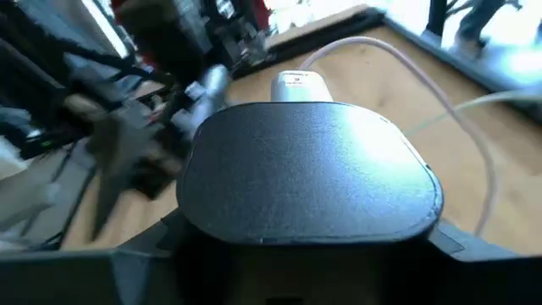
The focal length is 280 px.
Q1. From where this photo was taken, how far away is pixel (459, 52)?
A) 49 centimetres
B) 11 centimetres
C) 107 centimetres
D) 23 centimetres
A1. A

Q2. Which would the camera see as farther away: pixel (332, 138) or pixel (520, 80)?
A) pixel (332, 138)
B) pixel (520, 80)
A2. B

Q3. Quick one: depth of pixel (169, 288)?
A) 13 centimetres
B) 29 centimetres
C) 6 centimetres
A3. C

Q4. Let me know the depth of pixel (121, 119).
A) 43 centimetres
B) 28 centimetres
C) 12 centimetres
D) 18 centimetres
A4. D

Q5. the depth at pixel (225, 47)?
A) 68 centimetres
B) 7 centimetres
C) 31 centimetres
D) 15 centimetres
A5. C

